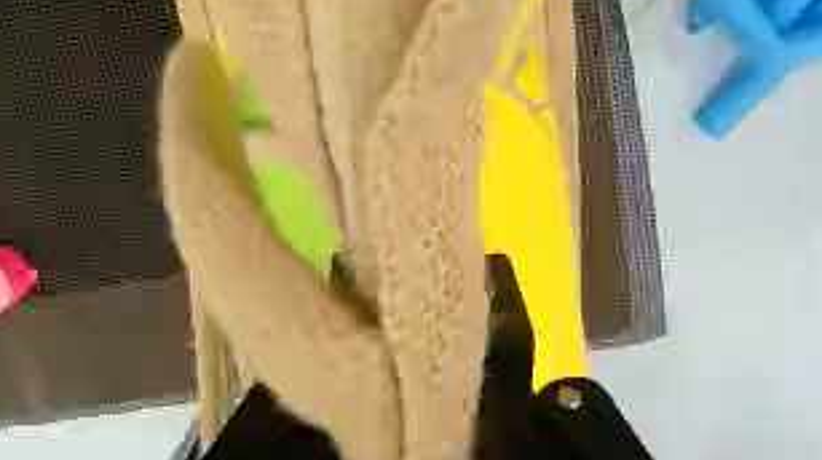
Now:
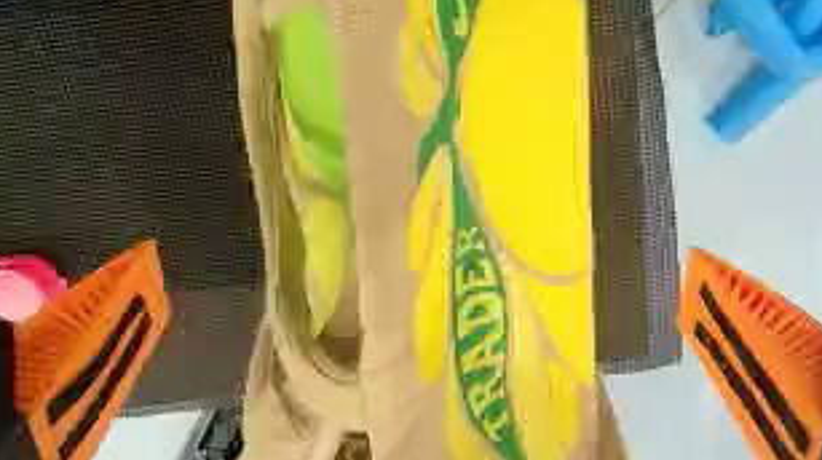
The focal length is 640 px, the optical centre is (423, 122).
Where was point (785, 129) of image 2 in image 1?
[771, 124]
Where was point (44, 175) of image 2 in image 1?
[14, 163]
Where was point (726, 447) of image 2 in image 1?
[732, 454]
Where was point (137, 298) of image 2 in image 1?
moved
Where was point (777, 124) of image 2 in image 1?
[763, 118]
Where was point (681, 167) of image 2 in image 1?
[669, 165]
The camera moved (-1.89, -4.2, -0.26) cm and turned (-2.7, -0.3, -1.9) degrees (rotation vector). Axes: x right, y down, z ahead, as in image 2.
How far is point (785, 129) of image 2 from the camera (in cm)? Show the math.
Match in image 1: (771, 124)
Lens distortion: small
Without the rotation = (771, 124) rotated by (2.7, 0.3, 1.9) degrees = (776, 105)
Parallax in y = 105 - 129 = -24 px
Pixels from centre = 105 - 122 = -17 px
Depth = (focal length × move down - pixels from centre × move ahead) / parallax = (640 × (-4.2) - (-17) × (-0.26)) / (-24) = (-2688 - 4.42) / (-24) = -2692.42 / (-24) = 112.2 cm
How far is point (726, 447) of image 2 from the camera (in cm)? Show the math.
Match in image 1: (732, 454)
Lens distortion: small
Without the rotation = (732, 454) rotated by (2.7, 0.3, 1.9) degrees = (718, 427)
Parallax in y = 427 - 447 = -20 px
Pixels from centre = 427 - 122 = 305 px
Depth = (focal length × move down - pixels from centre × move ahead) / parallax = (640 × (-4.2) - 305 × (-0.26)) / (-20) = (-2688 - (-79.3)) / (-20) = -2608.7 / (-20) = 130.4 cm
